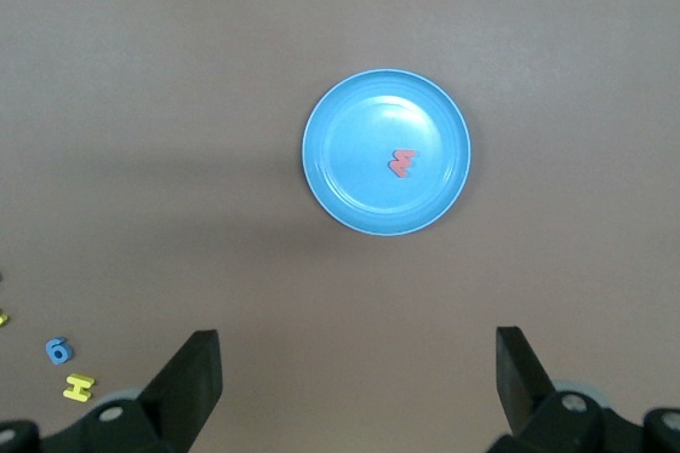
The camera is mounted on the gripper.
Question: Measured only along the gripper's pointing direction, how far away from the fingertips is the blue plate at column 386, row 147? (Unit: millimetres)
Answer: 408 mm

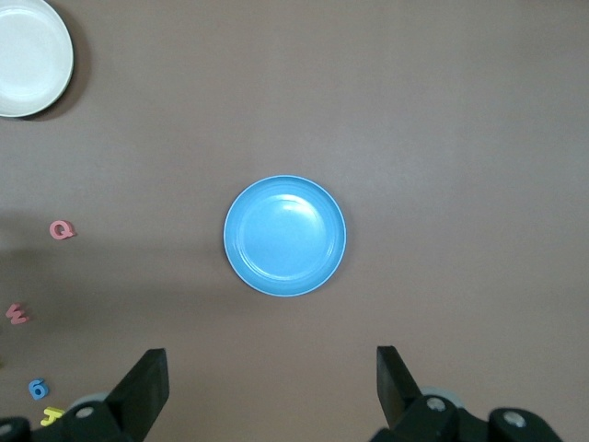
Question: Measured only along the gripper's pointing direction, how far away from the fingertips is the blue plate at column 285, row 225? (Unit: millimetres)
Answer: 430 mm

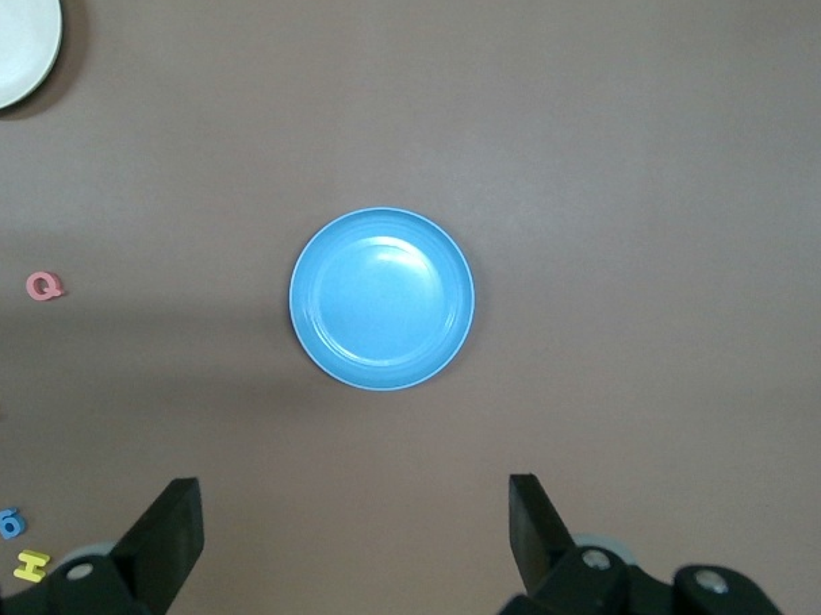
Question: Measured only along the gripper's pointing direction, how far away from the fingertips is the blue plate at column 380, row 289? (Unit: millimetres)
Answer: 415 mm

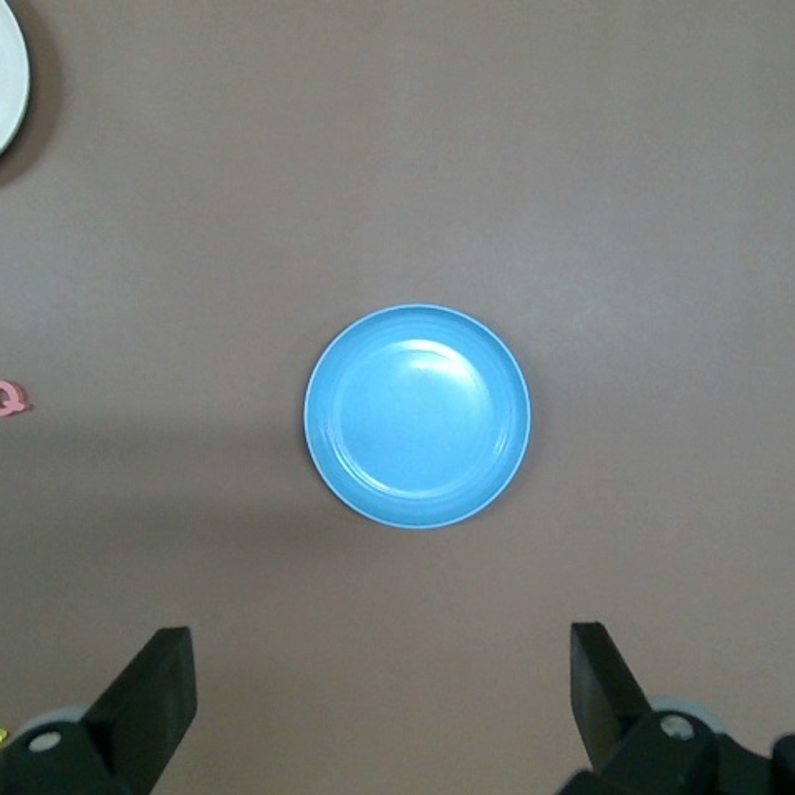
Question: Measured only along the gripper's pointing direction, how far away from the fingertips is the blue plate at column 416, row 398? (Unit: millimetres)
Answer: 415 mm

